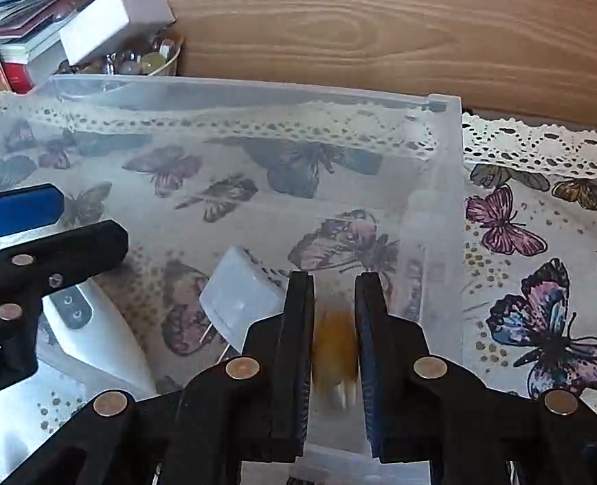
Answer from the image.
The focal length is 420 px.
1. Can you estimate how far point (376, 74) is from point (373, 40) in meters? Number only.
0.031
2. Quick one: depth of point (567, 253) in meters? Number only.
0.200
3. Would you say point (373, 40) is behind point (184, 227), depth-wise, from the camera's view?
yes
